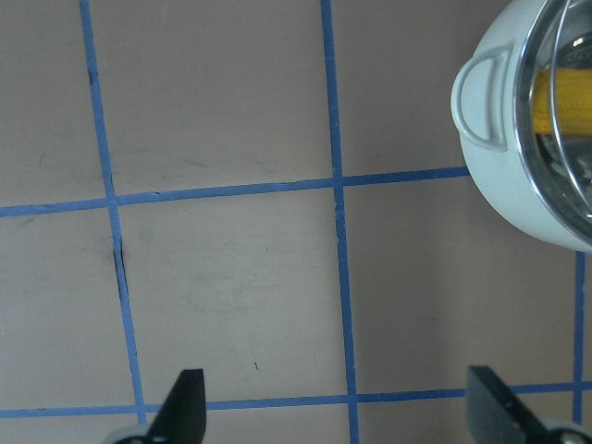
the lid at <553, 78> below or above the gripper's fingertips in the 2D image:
above
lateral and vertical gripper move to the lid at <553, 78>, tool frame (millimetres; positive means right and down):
173, -147
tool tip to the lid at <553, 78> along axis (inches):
6.5
